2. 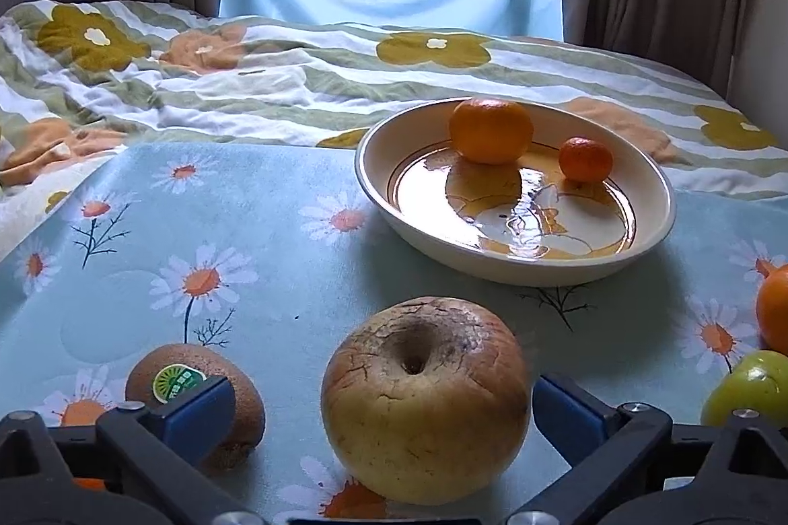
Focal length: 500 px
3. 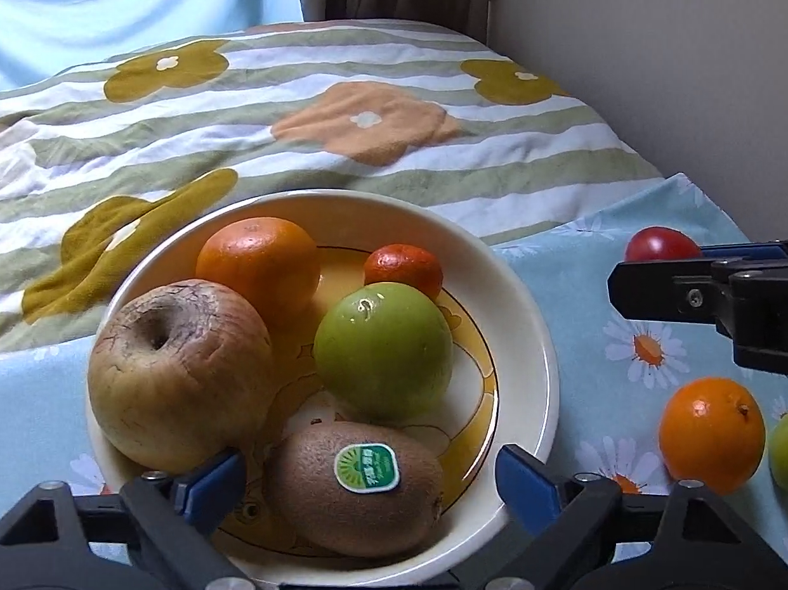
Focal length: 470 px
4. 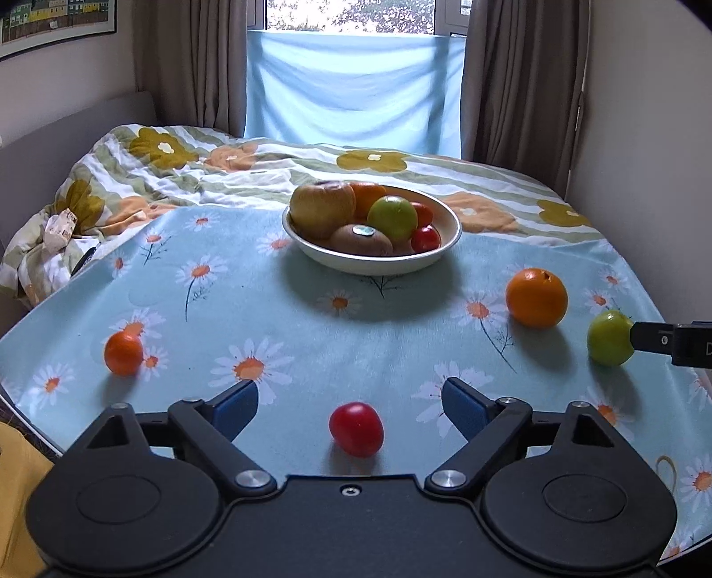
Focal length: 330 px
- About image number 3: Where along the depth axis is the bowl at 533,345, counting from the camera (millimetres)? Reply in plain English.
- The depth of the bowl at 533,345 is 202 mm.
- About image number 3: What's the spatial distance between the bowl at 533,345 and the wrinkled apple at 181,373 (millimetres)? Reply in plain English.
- The actual distance between the bowl at 533,345 and the wrinkled apple at 181,373 is close to 146 mm.
